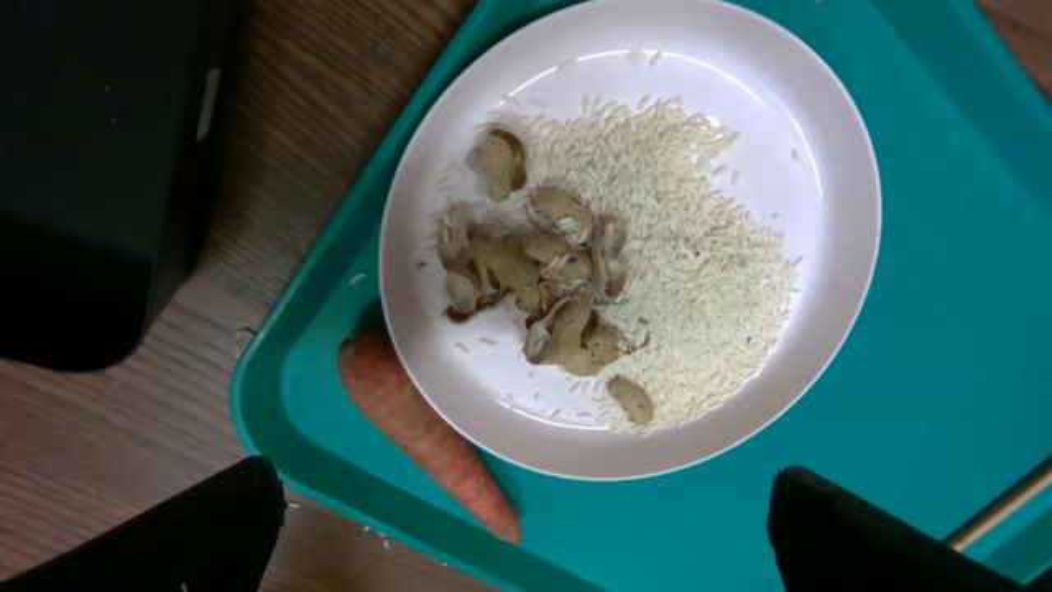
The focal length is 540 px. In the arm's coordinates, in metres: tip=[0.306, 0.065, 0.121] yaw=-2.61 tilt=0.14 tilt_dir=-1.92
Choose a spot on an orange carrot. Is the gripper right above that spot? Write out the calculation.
Orange carrot: pixel (431, 448)
Where the gripper would land: (495, 283)
Gap right in the picture: about -0.027 m
Gap up in the picture: about -0.066 m
Picture right, in the arm's axes = (cos(yaw), sin(yaw)) = (cos(-2.61), sin(-2.61)) = (-0.862, -0.507)
Picture up, in the arm's axes = (-sin(yaw), cos(yaw)) = (0.507, -0.862)
Move = gap right * picture right + gap up * picture up = -0.027 * (-0.862, -0.507) + (-0.066) * (0.507, -0.862) = (-0.010, 0.071) m
Goal = tip + move = (0.306, 0.065) + (-0.010, 0.071) = (0.296, 0.136) m
Distance to move = sqrt((-0.010)^2 + 0.071^2) = 0.072 m
Lined up (within 0.02 m)? 0.072 >= 0.02, so no
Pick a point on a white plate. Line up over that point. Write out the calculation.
White plate: pixel (789, 148)
Where the gripper would land: (495, 283)
Gap right in the picture: about 0.112 m
Gap up in the picture: about 0.047 m
Picture right, in the arm's axes = (cos(yaw), sin(yaw)) = (cos(-2.61), sin(-2.61)) = (-0.862, -0.507)
Picture up, in the arm's axes = (-sin(yaw), cos(yaw)) = (0.507, -0.862)
Move = gap right * picture right + gap up * picture up = 0.112 * (-0.862, -0.507) + 0.047 * (0.507, -0.862) = (-0.073, -0.097) m
Goal = tip + move = (0.306, 0.065) + (-0.073, -0.097) = (0.233, -0.032) m
Distance to move = sqrt((-0.073)^2 + (-0.097)^2) = 0.121 m
Already lined up (within 0.02 m)? 0.121 >= 0.02, so no
